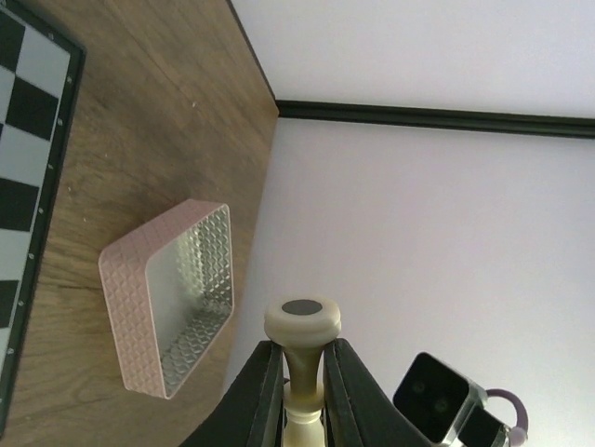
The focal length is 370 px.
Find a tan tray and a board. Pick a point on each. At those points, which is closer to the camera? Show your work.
Tan tray: at (165, 274), depth ≈ 43.5 cm
Board: at (42, 60), depth ≈ 23.7 cm
Comparison: 23.7 < 43.5
Answer: board
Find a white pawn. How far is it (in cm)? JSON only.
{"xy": [302, 325], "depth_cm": 8.4}
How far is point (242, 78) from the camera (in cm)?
58.0
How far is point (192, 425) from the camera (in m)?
0.57
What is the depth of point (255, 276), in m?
0.75
